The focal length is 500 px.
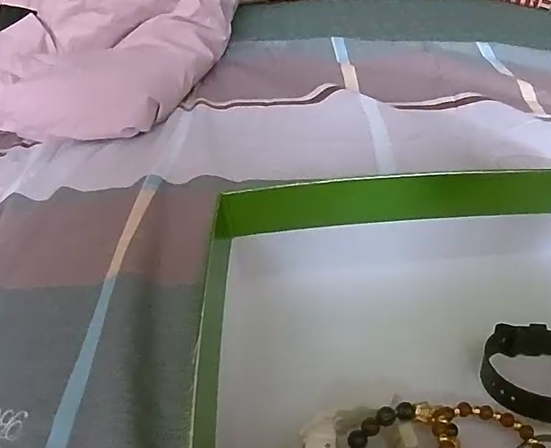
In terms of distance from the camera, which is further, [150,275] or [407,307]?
[150,275]

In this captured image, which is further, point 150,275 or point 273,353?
point 150,275

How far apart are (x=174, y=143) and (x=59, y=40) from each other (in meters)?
0.234

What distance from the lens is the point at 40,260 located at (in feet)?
1.284

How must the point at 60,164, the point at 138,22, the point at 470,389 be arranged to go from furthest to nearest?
the point at 138,22, the point at 60,164, the point at 470,389

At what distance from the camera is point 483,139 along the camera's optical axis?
17.23 inches

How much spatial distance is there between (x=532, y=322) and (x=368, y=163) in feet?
0.662

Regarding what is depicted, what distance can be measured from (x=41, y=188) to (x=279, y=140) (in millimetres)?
243

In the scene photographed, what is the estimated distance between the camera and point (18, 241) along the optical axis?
16.37 inches

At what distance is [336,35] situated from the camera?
2.286 ft

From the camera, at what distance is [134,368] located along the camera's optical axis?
29.1 cm

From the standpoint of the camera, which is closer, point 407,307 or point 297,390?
point 297,390

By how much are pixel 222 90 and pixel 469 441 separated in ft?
1.581

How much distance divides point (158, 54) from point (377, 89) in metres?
0.249

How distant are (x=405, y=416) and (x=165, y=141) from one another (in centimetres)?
38.3

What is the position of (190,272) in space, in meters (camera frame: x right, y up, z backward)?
(-0.060, -0.032, -0.351)

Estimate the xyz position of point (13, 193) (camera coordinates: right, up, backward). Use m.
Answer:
(-0.269, 0.043, -0.468)

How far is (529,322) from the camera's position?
276mm

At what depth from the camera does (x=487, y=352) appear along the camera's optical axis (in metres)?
0.245

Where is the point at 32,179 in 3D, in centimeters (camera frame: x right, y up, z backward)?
(-26.0, 5.8, -49.5)

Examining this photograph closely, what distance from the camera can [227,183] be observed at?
0.429 meters

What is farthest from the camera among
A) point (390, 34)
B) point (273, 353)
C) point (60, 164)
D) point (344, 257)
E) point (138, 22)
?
point (390, 34)

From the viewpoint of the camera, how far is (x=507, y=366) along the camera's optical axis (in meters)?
0.255
